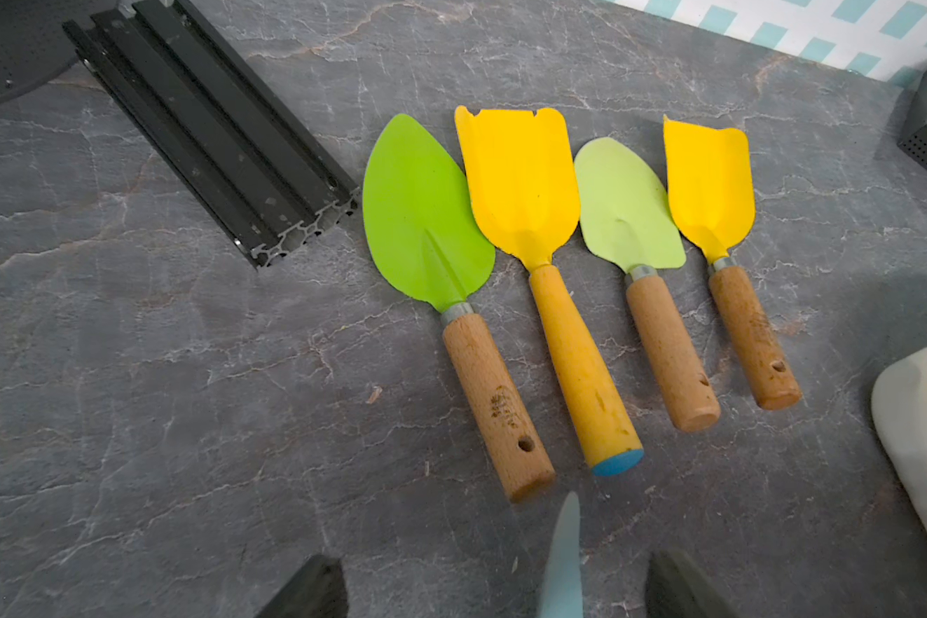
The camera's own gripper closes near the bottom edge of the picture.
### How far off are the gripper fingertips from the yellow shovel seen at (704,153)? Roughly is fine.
31cm

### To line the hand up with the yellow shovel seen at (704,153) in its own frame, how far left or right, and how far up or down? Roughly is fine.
right by 15cm, then up by 4cm

